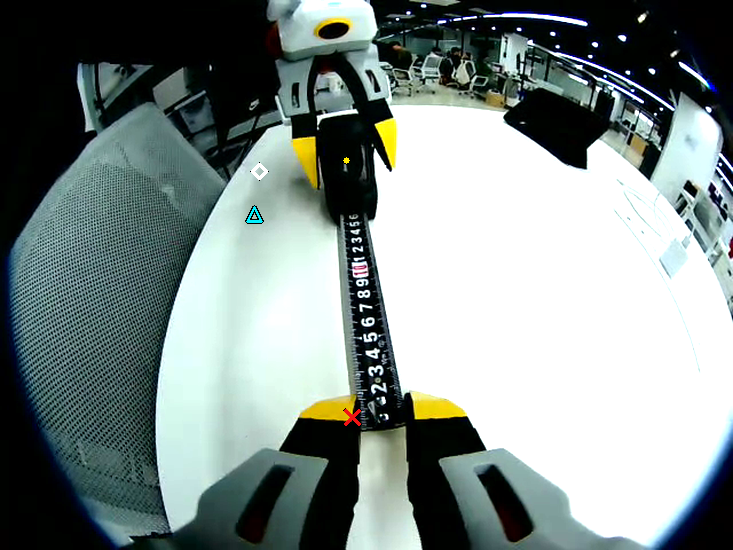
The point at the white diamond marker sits 301 mm from the camera.
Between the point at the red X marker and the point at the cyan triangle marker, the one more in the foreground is the point at the red X marker.
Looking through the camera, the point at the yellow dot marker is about 169 mm away.
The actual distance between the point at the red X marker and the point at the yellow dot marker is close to 169 mm.
